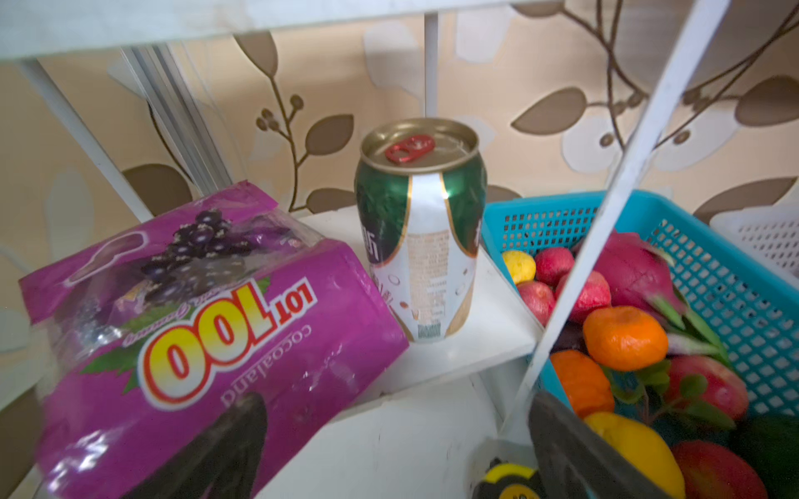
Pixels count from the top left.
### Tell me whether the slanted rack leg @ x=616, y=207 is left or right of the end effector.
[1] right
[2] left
1

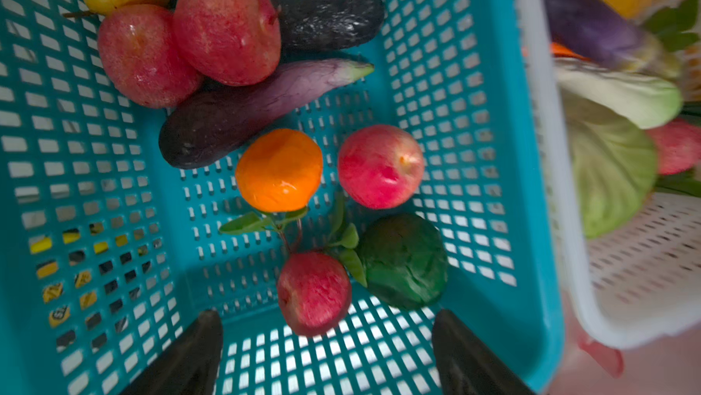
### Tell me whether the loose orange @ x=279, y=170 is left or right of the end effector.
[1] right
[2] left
2

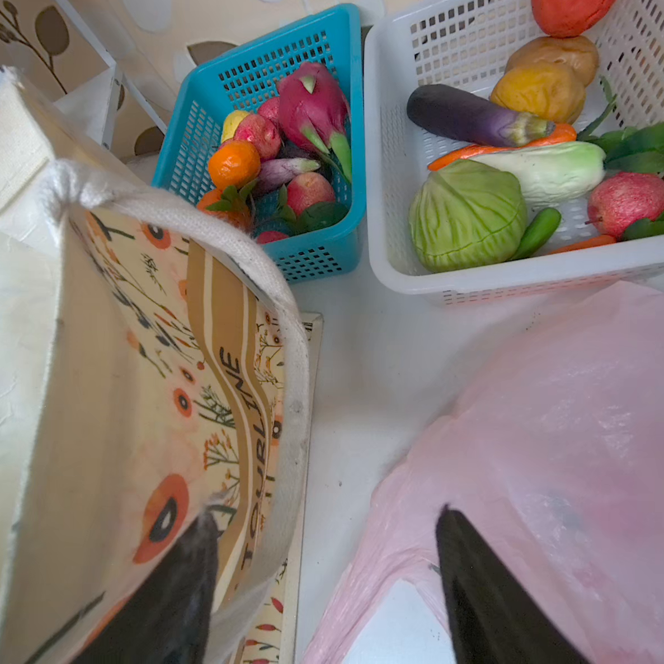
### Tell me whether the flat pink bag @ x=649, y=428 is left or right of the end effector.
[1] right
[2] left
1

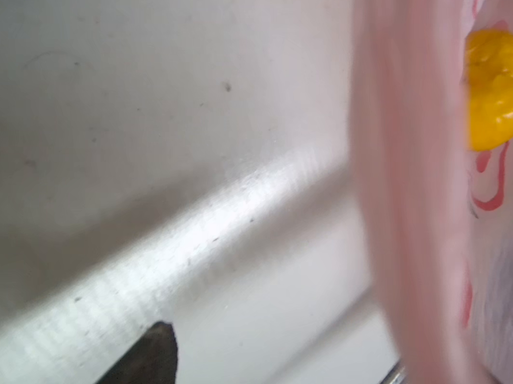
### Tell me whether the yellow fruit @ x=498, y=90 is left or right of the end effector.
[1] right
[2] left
1

